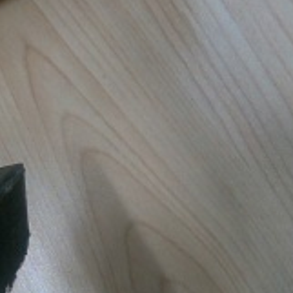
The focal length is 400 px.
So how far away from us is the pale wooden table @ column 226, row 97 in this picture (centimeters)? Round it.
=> About 14 cm.
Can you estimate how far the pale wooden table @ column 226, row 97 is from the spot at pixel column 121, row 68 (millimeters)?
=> About 39 mm.
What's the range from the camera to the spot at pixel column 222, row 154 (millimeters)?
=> About 137 mm.
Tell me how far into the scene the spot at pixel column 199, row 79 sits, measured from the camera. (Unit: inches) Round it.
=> About 6 in.
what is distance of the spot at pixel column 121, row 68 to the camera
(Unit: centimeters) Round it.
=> About 15 cm.
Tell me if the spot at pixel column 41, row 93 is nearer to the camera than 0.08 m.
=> No.
